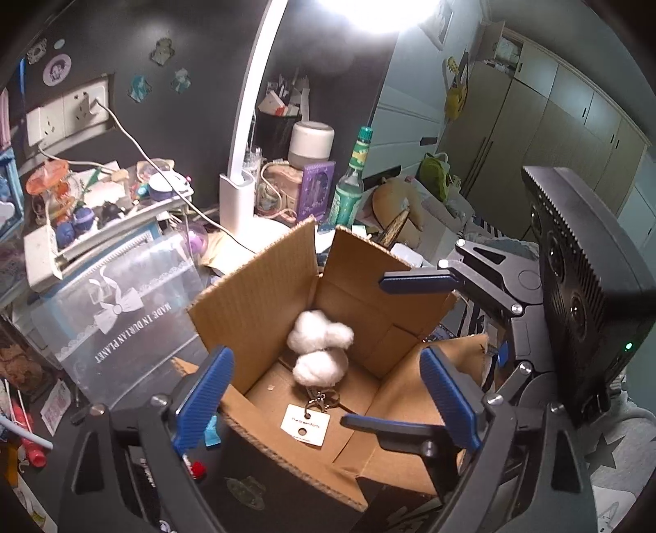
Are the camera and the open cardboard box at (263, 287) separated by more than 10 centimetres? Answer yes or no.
yes

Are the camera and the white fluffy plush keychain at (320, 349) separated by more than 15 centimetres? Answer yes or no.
yes

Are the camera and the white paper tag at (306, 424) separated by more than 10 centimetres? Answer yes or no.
yes

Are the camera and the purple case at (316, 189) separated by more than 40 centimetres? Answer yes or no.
yes

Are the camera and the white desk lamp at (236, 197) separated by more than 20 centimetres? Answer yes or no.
yes

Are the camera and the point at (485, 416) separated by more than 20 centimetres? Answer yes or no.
no

